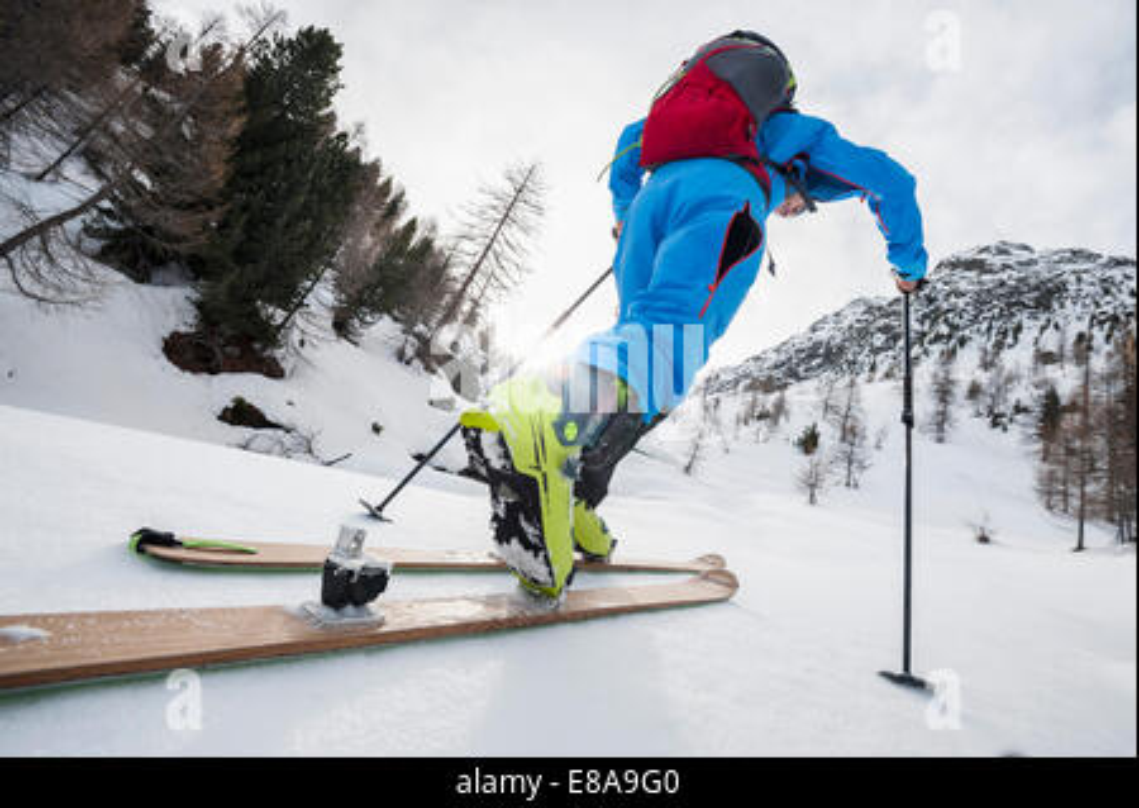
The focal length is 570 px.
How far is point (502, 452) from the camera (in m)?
1.192
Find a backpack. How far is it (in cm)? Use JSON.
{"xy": [720, 105], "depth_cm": 141.6}
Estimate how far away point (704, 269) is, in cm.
127.4
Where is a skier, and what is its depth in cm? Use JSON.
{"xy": [669, 290], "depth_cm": 126.2}
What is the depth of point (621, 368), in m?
1.153
